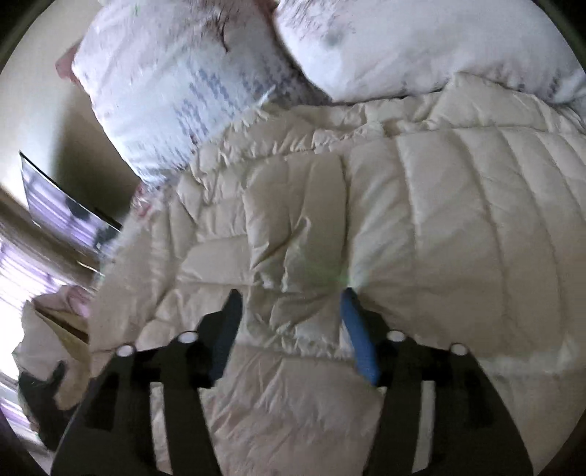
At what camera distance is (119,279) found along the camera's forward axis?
0.915 ft

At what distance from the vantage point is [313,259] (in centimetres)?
12.8

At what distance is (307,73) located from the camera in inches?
8.22

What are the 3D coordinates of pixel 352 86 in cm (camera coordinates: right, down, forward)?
(6.4, -16.1, 19.1)

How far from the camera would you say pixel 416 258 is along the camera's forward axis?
11.6 centimetres

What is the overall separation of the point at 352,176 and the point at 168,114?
0.913ft

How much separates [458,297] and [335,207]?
0.301 ft

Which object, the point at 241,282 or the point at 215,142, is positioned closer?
the point at 241,282

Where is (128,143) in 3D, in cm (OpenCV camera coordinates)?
(-30.0, -17.6, 30.3)

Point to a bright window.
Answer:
[22, 278]

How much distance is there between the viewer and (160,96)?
22.9 cm

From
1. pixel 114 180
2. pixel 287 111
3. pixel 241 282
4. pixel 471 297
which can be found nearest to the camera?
pixel 471 297

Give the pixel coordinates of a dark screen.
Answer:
[66,209]

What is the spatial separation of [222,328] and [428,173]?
0.16 m

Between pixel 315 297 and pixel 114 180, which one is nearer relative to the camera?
pixel 315 297

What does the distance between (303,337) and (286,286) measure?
32 millimetres

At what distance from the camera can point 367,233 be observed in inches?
5.39

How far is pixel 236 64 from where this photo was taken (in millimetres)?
200

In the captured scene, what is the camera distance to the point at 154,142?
0.30 m
